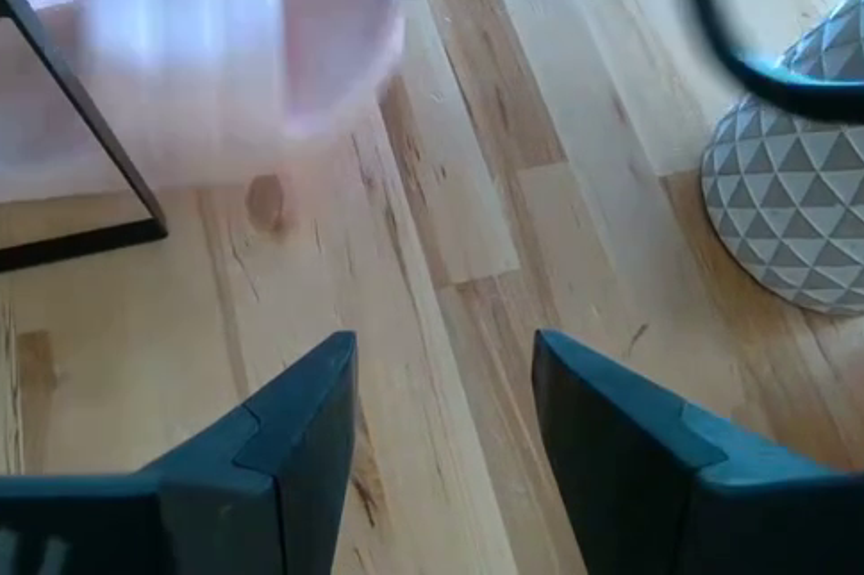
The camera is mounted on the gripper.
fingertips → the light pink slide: 21.1 cm
